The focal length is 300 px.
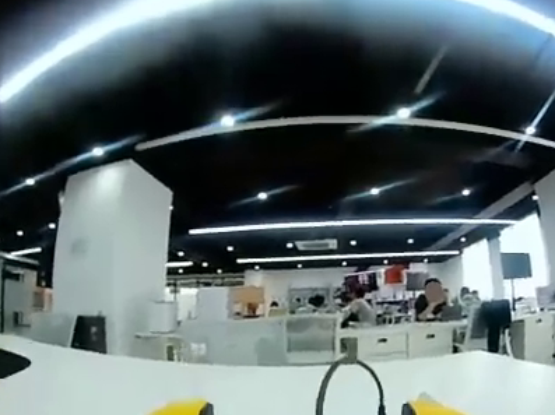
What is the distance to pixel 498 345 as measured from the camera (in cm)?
157.9

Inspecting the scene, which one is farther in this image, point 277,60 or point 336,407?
point 277,60

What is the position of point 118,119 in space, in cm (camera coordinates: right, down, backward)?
(-178.0, -105.5, -289.0)

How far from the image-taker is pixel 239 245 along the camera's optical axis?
16.938 ft

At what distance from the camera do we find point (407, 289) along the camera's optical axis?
15.338 feet

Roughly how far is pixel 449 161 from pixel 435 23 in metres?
2.342

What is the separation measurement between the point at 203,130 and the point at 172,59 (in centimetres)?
80.6

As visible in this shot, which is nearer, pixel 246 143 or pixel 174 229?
pixel 246 143

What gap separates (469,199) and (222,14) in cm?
479.1

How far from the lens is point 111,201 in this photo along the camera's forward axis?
105.96 inches

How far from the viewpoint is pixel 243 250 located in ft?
16.872

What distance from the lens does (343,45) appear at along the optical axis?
2.180 m

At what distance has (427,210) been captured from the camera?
4.953 meters

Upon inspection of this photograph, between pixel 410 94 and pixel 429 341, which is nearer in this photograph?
pixel 429 341

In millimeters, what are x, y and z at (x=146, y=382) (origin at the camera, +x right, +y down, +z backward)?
(-354, 430, -613)

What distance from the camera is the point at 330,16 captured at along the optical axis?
1912 millimetres

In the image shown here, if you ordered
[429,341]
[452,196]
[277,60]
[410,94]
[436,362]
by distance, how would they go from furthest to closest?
[452,196] → [410,94] → [277,60] → [429,341] → [436,362]

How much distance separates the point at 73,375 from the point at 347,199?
15.173 ft

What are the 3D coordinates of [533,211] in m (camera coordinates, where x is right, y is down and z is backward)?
(4.968, -0.190, -4.231)

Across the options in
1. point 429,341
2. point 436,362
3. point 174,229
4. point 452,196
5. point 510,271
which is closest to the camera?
point 436,362

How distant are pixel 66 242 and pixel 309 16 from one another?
10.300ft

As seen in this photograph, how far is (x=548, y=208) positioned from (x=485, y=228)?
2088mm

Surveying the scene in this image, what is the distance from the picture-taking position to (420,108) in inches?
109.07
